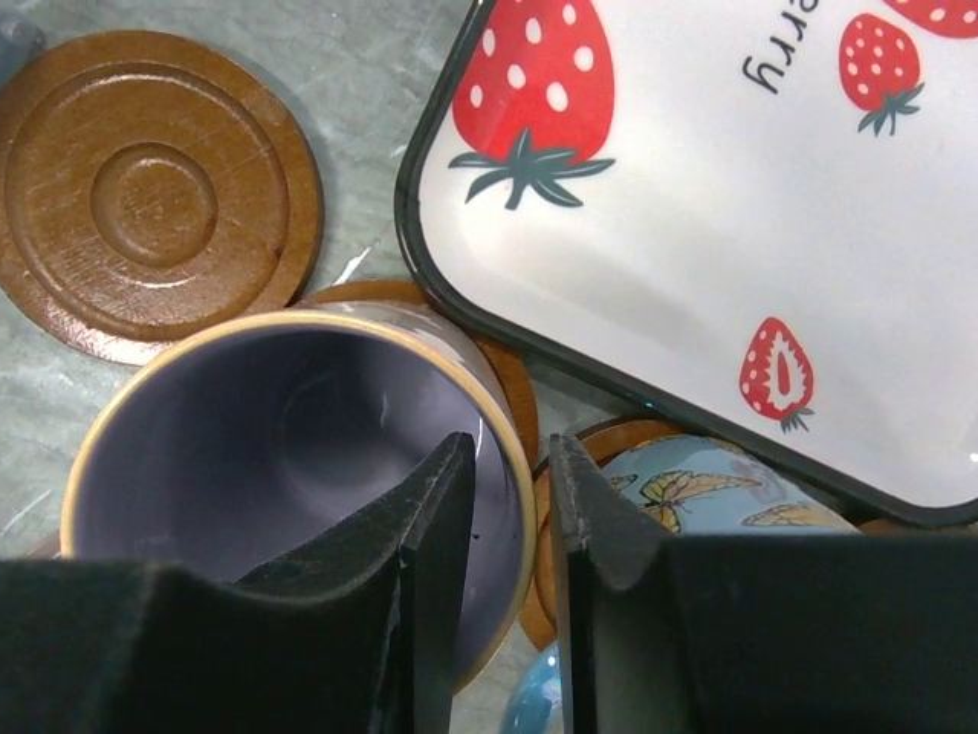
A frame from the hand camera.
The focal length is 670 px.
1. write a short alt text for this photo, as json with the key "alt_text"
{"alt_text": "a black gripper over a large mug, next to brown round coasters and a white tray with strawberry designs"}
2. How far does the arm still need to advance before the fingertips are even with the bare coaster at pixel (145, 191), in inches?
The bare coaster at pixel (145, 191) is 4.1 in ahead.
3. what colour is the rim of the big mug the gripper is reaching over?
yellowish tan
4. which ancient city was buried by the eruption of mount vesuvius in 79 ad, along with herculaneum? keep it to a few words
pompeii
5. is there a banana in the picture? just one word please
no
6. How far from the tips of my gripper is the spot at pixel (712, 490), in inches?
Distance is 2.6 in.
